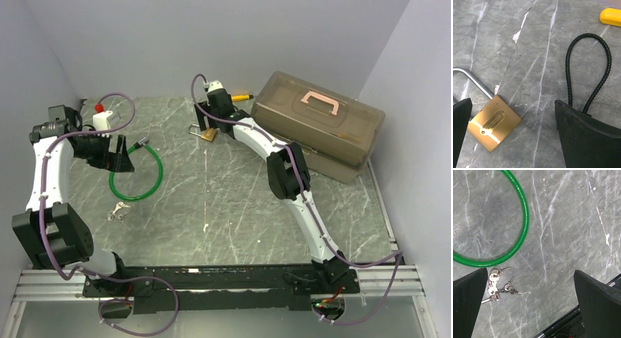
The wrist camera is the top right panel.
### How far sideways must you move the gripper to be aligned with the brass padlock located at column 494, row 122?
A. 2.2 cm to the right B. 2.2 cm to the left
B.

